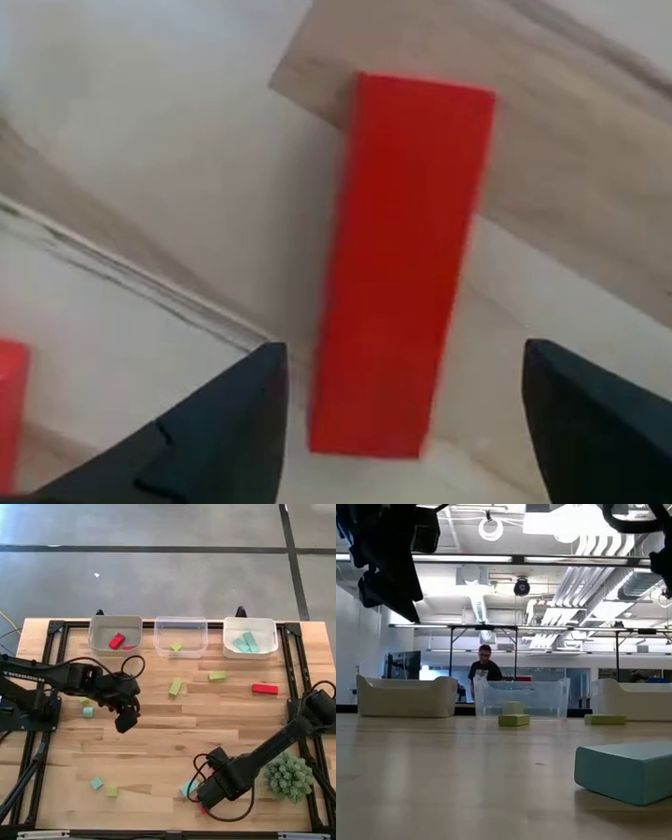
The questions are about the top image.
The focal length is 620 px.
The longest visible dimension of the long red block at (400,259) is 7.7 centimetres.
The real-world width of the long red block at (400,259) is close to 2.5 centimetres.
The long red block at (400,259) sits 11.8 centimetres from the camera.
